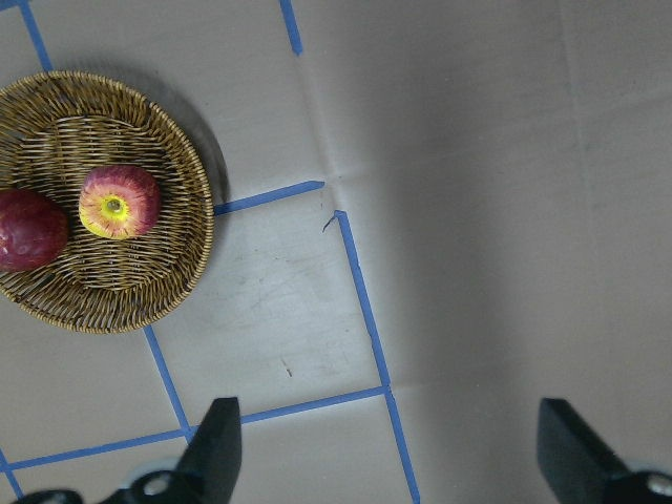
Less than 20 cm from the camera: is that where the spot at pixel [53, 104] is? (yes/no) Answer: No
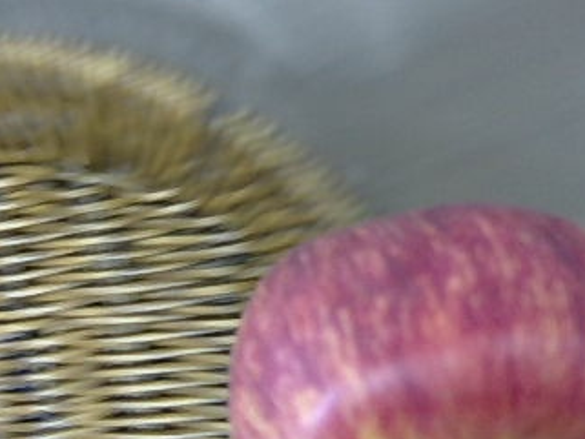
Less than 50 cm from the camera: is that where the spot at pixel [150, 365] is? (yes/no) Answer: Yes
